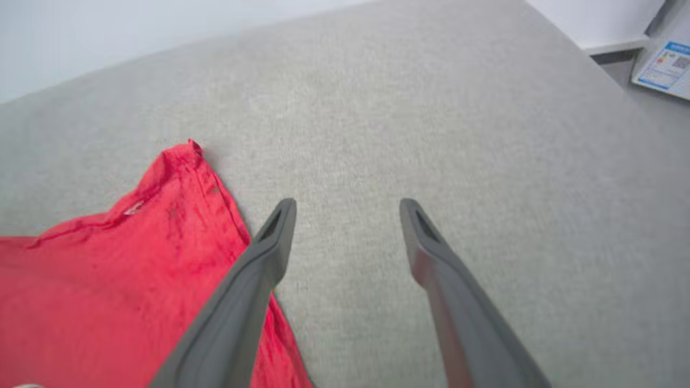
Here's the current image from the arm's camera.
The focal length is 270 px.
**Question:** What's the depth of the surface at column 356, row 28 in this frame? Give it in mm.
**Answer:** Depth: 295 mm.

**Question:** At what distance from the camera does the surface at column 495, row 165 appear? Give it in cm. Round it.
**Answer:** Roughly 19 cm.

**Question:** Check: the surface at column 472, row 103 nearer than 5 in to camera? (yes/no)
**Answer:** No.

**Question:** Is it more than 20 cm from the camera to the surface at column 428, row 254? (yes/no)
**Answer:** No.

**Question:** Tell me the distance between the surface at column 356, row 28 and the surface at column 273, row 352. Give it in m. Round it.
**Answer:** That's roughly 0.32 m.

